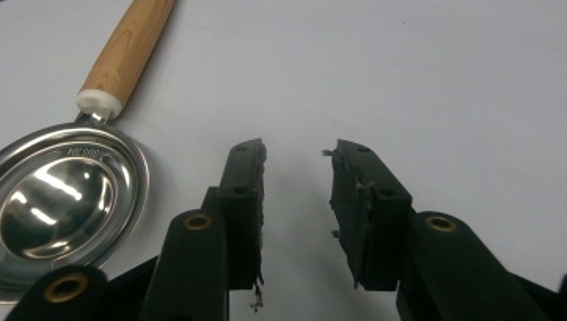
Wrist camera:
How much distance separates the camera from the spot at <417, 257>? Roughly 6.6 cm.
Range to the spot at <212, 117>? Roughly 16.4 cm.
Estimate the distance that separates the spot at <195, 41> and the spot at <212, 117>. Roughly 5.7 cm.
